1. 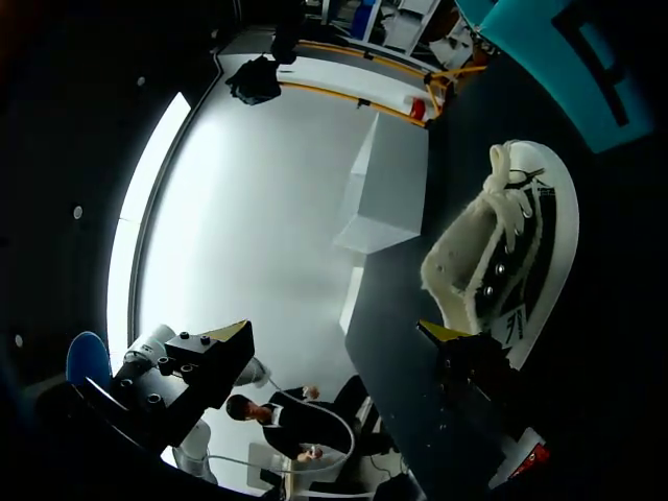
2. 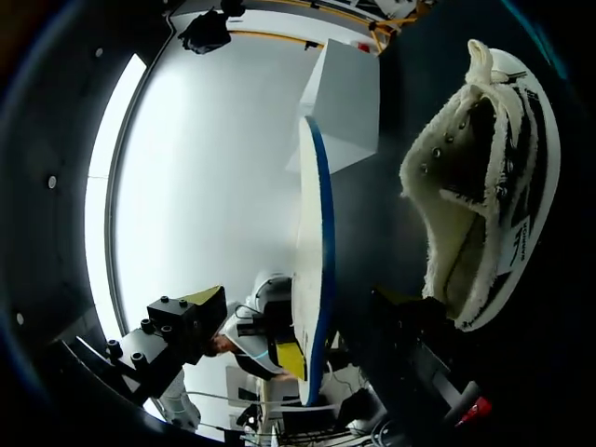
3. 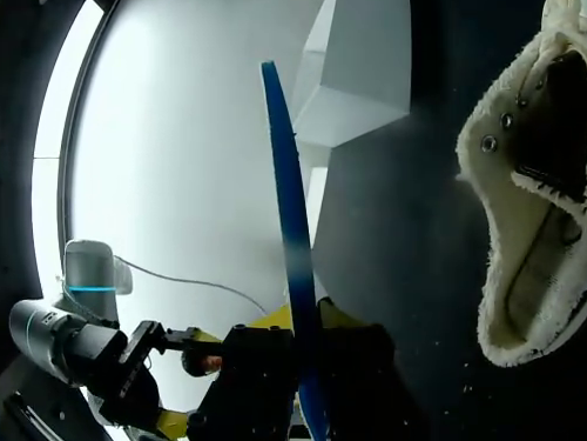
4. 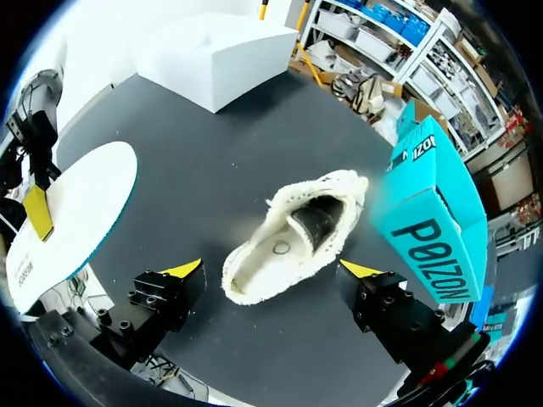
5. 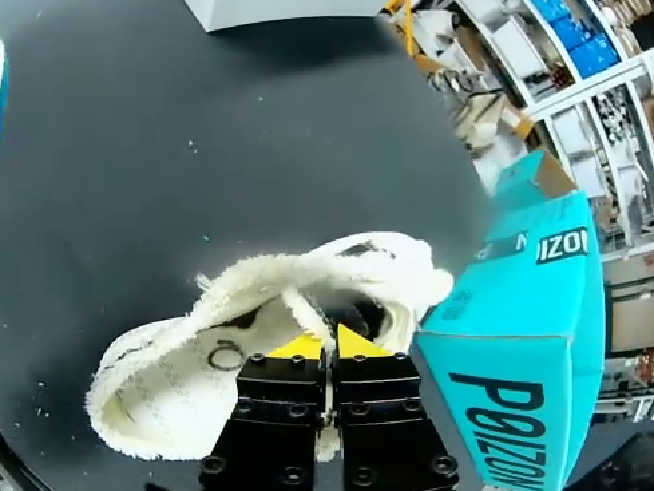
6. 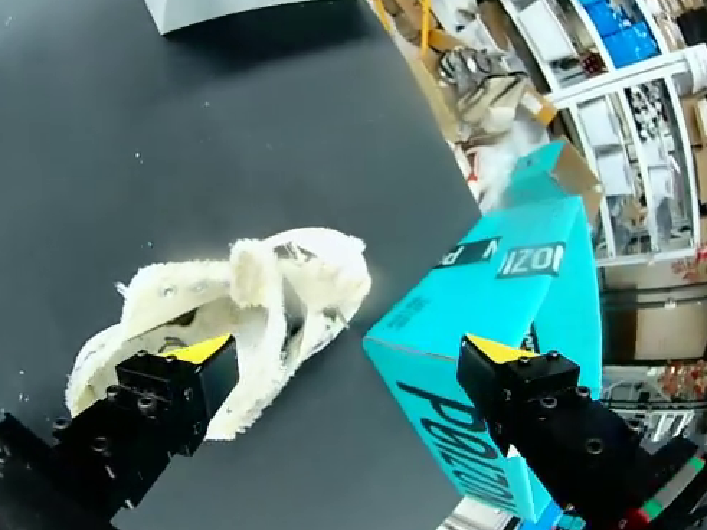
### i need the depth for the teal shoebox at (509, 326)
0.20 meters

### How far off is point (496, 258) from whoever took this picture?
0.29 meters

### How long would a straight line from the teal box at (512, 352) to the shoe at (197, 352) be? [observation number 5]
0.23 meters

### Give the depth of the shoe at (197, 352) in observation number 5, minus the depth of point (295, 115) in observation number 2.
-1.36 meters

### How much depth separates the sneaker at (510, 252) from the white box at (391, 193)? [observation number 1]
0.32 meters

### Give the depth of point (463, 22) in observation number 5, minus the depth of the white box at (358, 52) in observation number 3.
1.19 meters

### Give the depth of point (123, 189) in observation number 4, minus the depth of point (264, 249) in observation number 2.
-1.38 meters

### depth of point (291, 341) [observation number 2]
0.16 meters

